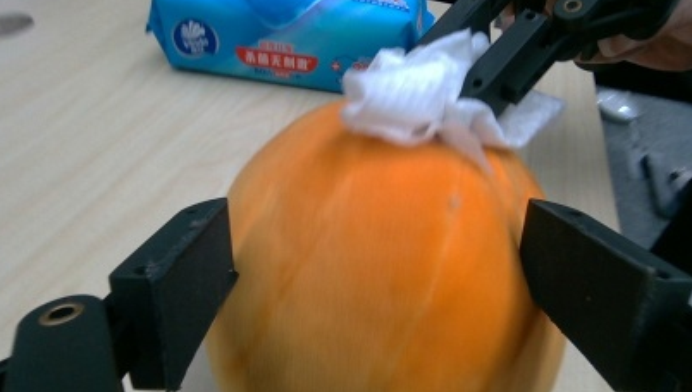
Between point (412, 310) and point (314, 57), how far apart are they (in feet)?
0.732

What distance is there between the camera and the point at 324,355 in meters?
0.088

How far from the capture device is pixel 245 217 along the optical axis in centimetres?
10.1

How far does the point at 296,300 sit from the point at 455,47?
8.5 centimetres

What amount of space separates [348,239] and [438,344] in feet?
0.107

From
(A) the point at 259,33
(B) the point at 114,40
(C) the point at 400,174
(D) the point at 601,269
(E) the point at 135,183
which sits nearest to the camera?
(D) the point at 601,269

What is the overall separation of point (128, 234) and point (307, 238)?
0.471ft

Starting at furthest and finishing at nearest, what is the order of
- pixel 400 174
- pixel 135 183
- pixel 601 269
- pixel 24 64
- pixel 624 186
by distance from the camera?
pixel 624 186 → pixel 24 64 → pixel 135 183 → pixel 400 174 → pixel 601 269

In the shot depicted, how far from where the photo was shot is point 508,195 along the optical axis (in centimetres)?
10.6

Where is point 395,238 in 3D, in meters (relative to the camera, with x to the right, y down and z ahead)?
(0.012, 0.011, 0.094)

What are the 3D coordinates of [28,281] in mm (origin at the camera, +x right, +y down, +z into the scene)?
(-152, 41, 176)

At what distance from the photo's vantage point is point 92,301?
2.41 inches

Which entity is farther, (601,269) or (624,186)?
(624,186)

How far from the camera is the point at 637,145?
131.7 cm

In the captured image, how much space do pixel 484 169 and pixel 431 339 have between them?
2.07 inches

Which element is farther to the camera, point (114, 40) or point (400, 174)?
point (114, 40)

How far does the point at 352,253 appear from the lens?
9.5 cm

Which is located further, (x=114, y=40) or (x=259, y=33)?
(x=114, y=40)

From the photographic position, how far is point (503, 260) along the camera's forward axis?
0.284ft

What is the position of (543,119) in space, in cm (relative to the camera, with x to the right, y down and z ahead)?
(6.6, -2.6, 12.6)

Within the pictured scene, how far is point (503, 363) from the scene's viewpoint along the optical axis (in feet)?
0.262

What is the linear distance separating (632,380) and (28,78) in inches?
15.17

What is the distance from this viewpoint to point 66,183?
8.52 inches
